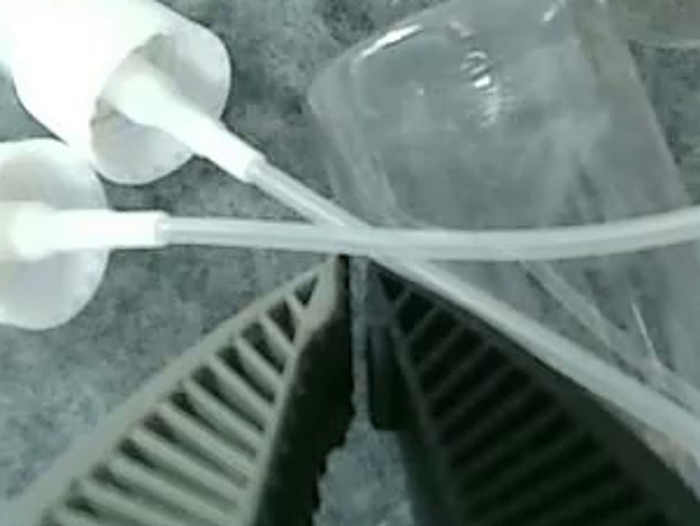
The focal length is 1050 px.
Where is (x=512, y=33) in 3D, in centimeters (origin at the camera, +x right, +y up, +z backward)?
(2.4, 3.4, -15.2)

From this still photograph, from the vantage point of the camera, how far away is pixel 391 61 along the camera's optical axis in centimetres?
15.6

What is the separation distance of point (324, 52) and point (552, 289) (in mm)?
55

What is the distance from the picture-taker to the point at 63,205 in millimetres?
151

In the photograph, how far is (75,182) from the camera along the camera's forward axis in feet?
0.502

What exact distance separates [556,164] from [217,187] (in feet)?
0.178

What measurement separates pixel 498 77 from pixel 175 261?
5.8 cm

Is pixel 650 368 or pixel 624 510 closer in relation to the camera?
pixel 624 510

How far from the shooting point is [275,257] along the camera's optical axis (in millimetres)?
166

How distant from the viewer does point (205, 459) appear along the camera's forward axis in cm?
9.7

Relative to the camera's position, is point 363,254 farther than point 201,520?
Yes

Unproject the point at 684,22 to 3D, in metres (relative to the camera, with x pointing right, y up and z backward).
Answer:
(0.053, 0.038, -0.160)

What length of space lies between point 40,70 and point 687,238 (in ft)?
0.311

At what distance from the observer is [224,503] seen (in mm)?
90

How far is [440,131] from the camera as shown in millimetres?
153

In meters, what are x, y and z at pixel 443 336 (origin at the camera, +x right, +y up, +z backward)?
(0.010, -0.008, -0.116)

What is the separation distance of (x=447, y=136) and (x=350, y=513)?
0.058m

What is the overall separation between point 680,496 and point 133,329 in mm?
102

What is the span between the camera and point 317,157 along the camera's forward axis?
0.546 feet

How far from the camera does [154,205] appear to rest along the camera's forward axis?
0.170 meters

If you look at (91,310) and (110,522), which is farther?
(91,310)
